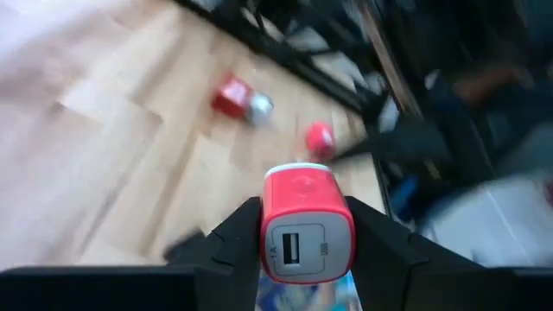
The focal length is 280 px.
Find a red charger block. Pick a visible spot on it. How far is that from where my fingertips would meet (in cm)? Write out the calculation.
Where the fingertips would meet: pixel (305, 207), depth ≈ 11.0 cm
Red charger block: pixel (306, 222), depth ≈ 8.1 cm
Forward = object depth − fingertip depth = 8.1 − 11.0 = -2.9 cm
Right of the fingertips ≈ -0.2 cm
Down from the fingertips ≈ 0.0 cm
Total distance = √(forward² + right² + down²) = √((-2.9)² + (-0.2)² + 0.0²) = 2.9 cm
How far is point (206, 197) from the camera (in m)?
0.289
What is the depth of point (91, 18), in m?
0.352
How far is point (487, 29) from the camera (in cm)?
13.6
